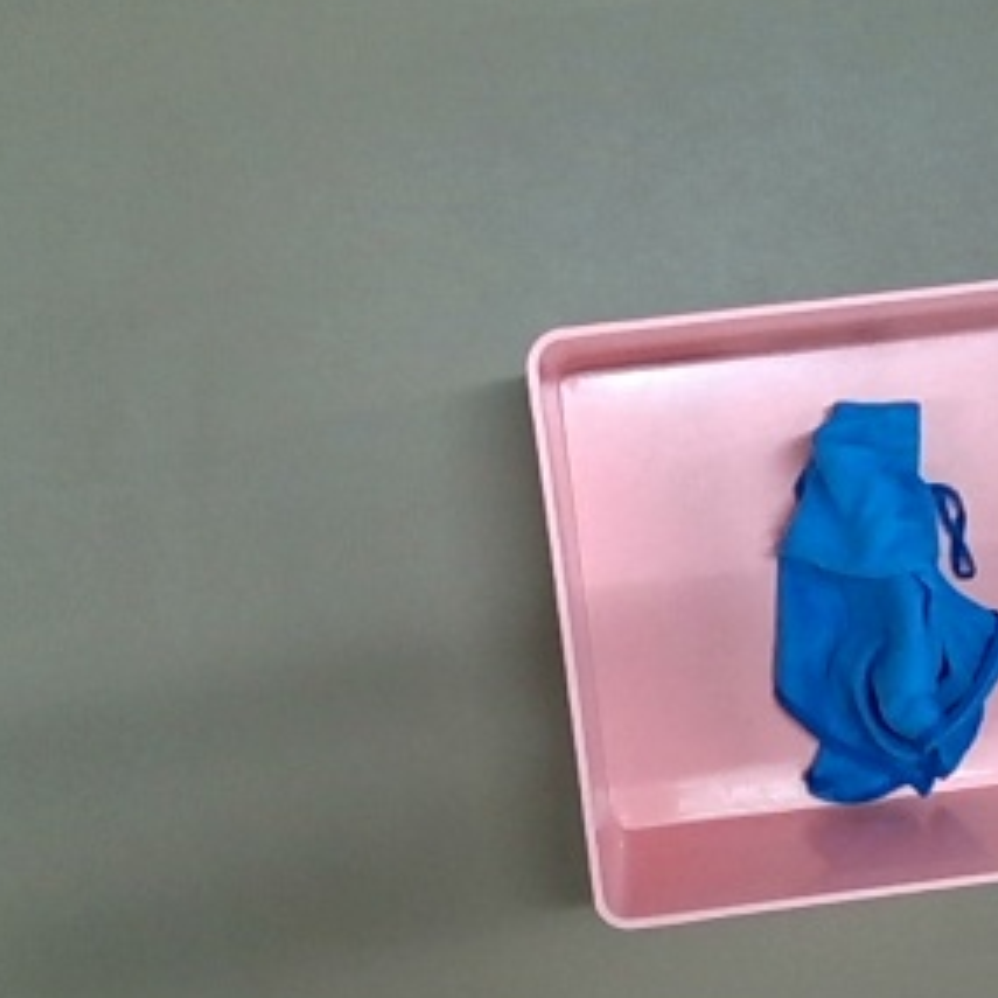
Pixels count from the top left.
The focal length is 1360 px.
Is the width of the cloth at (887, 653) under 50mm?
No.
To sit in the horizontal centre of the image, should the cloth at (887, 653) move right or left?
left
